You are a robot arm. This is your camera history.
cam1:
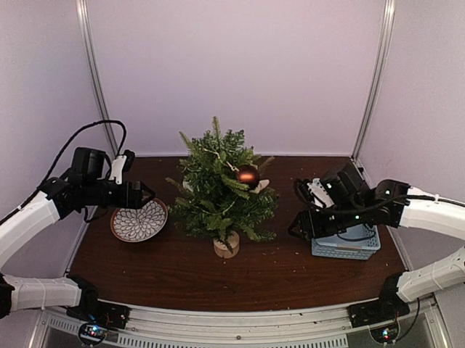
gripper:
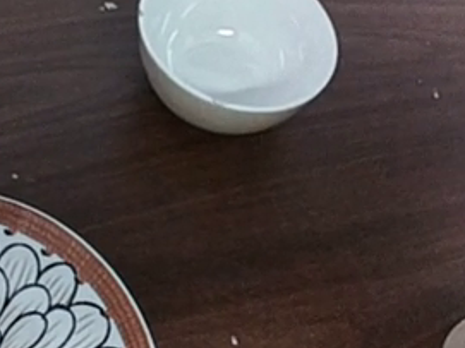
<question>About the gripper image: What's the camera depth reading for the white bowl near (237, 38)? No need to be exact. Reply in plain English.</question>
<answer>Maybe 37 centimetres.</answer>
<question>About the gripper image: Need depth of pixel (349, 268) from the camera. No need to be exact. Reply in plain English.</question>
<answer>About 34 centimetres from the camera.</answer>
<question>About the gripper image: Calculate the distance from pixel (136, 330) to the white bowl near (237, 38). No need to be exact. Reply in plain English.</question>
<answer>~20 centimetres</answer>
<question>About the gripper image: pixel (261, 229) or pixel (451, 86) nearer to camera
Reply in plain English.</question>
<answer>Should be pixel (261, 229).</answer>
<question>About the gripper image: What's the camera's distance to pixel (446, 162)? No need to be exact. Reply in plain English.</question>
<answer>That's 40 centimetres.</answer>
